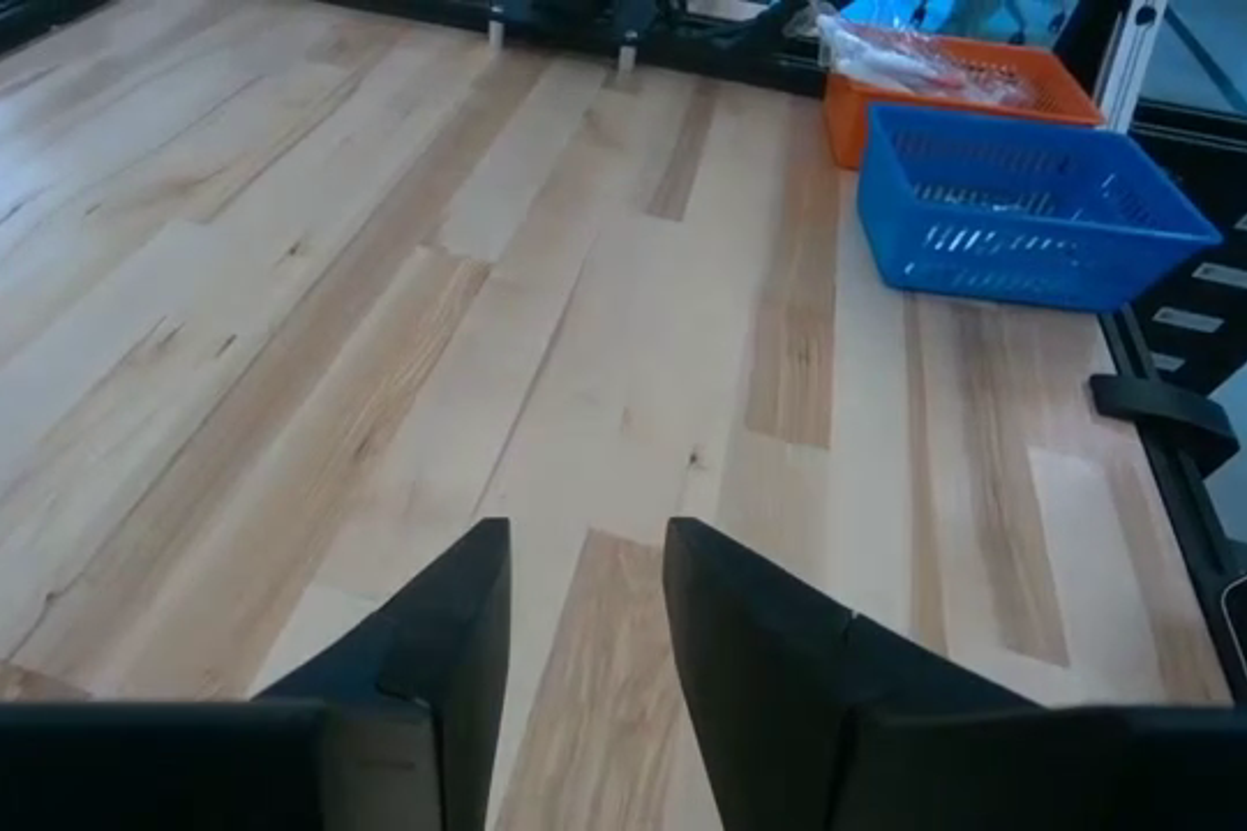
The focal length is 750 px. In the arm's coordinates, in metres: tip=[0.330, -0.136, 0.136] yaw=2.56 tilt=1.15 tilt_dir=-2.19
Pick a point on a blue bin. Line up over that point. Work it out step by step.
Blue bin: at (1012, 220)
Going straight down, the gripper lands: below the image
Offset right in the image ≈ 0.235 m
Offset up in the image ≈ 0.267 m
Image right, in the arm's axes = (cos(yaw), sin(yaw)) = (cos(2.56), sin(2.56)) = (-0.836, 0.549)
Image up, in the arm's axes = (-sin(yaw), cos(yaw)) = (-0.549, -0.836)
Move = offset right · image right + offset up · image up = 0.235 · (-0.836, 0.549) + 0.267 · (-0.549, -0.836) = (-0.343, -0.094) m
Target = tip + move = (0.330, -0.136) + (-0.343, -0.094) = (-0.013, -0.230) m
Length of the move = √((-0.343)² + (-0.094)²) = 0.356 m
Lined up before moving (within 0.02 m)? 0.356 ≥ 0.02, so no
